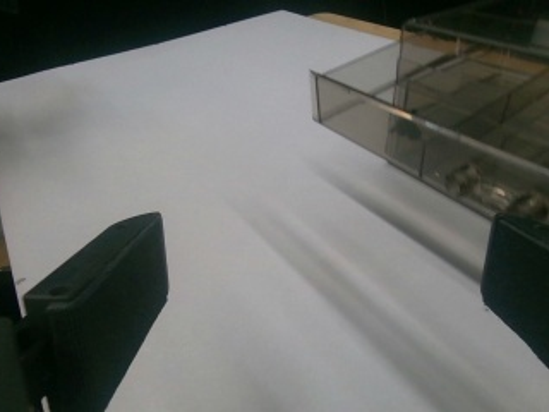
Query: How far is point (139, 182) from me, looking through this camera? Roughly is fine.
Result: Point (139, 182) sits about 0.31 metres away.
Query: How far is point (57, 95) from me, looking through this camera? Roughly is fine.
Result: Point (57, 95) sits about 0.47 metres away.
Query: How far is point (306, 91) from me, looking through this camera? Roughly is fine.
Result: Point (306, 91) sits about 0.42 metres away.
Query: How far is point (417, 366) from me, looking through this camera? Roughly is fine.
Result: Point (417, 366) sits about 0.17 metres away.
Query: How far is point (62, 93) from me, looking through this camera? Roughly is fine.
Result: Point (62, 93) sits about 0.47 metres away.
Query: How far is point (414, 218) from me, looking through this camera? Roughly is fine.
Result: Point (414, 218) sits about 0.25 metres away.
